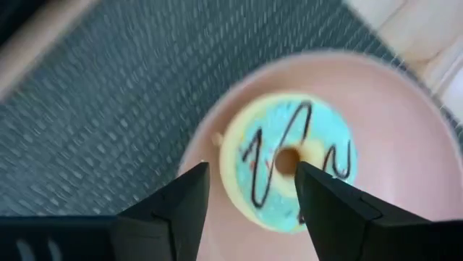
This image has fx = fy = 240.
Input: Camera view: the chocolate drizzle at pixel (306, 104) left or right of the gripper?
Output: Right
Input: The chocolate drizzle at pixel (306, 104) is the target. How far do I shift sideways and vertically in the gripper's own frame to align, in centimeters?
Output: 3.0 cm to the right and 2.6 cm up
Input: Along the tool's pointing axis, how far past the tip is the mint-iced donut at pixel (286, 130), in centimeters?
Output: About 2.3 cm
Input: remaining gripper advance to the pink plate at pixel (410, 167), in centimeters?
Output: About 5.4 cm
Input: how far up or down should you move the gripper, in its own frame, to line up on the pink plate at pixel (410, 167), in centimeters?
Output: 2.6 cm down
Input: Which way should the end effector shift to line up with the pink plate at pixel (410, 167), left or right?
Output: Right
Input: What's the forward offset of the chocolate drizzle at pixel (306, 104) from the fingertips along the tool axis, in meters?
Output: About 0.030 m
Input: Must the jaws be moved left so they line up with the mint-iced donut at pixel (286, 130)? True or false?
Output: False
